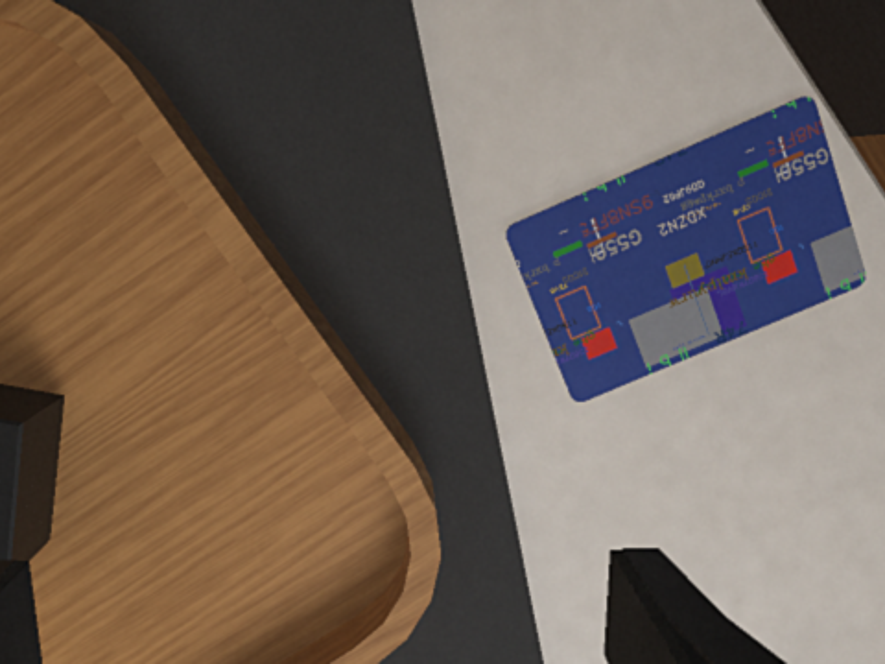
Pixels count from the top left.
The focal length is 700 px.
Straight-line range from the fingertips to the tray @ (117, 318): one hundred sixteen millimetres.
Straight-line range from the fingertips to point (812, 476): one hundred sixty-seven millimetres.
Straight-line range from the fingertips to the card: one hundred thirty-nine millimetres.
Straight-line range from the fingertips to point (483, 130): one hundred twenty-six millimetres.
